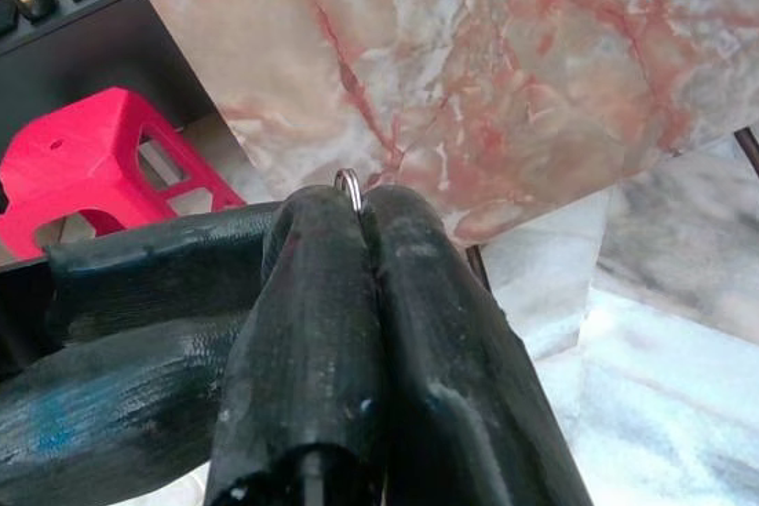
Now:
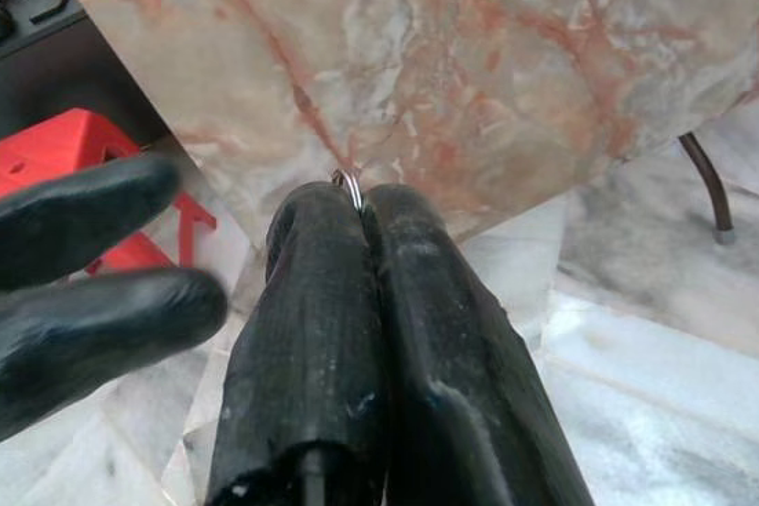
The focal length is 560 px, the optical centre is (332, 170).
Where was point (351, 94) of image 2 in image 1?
[398, 74]
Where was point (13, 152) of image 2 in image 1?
[52, 129]
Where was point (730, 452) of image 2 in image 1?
out of view
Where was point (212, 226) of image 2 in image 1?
hidden
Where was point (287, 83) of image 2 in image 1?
[334, 60]
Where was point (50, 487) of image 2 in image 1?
hidden
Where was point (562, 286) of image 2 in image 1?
[602, 283]
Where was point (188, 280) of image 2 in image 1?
moved
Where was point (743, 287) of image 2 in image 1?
out of view
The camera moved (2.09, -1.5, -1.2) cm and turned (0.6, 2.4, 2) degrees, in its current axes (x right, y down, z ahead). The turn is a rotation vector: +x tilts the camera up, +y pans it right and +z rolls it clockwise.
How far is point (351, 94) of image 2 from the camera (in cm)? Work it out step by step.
Match in image 1: (398, 74)
Lens distortion: small
Without the rotation = (398, 74) rotated by (-0.6, -2.4, -2) degrees = (371, 79)
Shift in x = 371 - 351 = 20 px
Pixels from centre = 371 - 332 = 39 px
Depth = (focal length * move right - pixels from centre * move ahead) / shift = (560 * 2.09 - 39 * (-1.2)) / 20 = (1170.4 - (-46.8)) / 20 = 1217.2 / 20 = 60.9 cm
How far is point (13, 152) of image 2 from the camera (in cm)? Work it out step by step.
Match in image 1: (52, 129)
Lens distortion: small
Without the rotation = (52, 129) rotated by (-0.6, -2.4, -2) degrees = (21, 144)
Shift in x = 21 - 13 = 8 px, too small to triangulate
Depth by eye ≈ 105.2 cm
